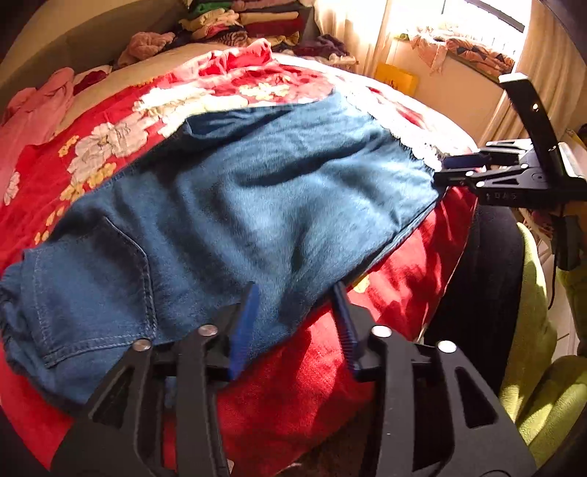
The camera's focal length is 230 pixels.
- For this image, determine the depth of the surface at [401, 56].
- 1.115 m.
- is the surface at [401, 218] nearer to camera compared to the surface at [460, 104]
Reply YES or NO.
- YES.
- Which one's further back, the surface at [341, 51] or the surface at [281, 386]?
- The surface at [341, 51].
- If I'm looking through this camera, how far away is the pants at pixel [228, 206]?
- 0.156 m.
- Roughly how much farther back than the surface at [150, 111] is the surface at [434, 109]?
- 0.911 m.
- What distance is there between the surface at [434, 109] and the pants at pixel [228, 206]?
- 1.715 m.
